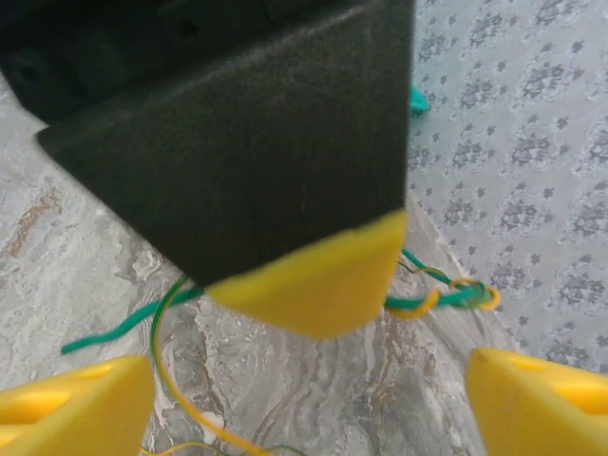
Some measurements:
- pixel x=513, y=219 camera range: 20 in
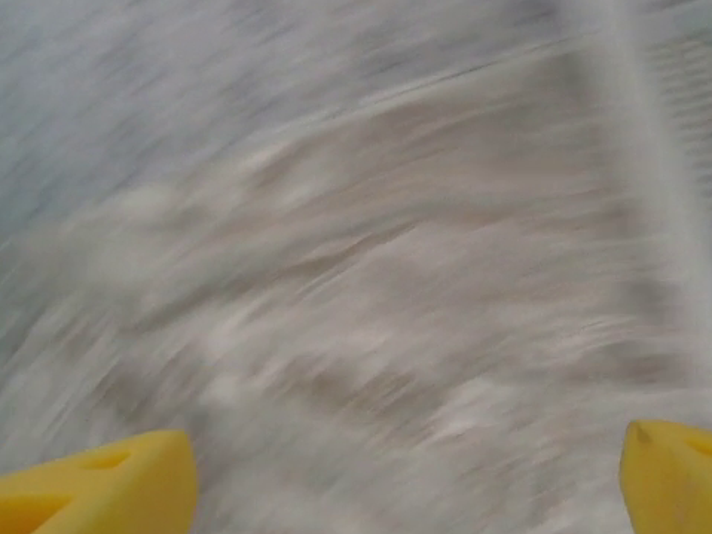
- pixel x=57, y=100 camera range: 18 in
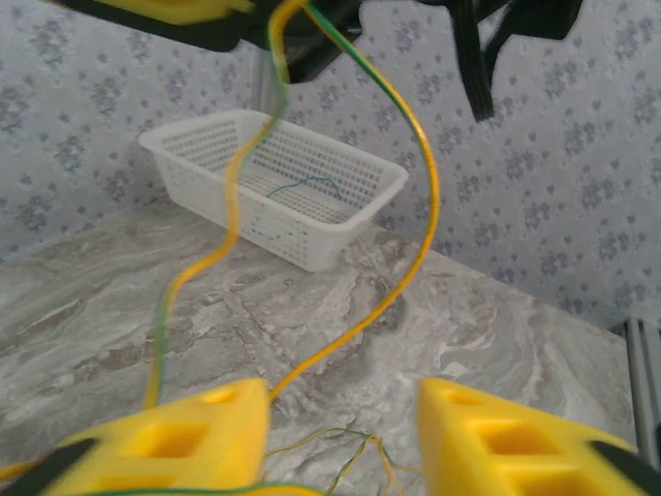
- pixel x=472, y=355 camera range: 20 in
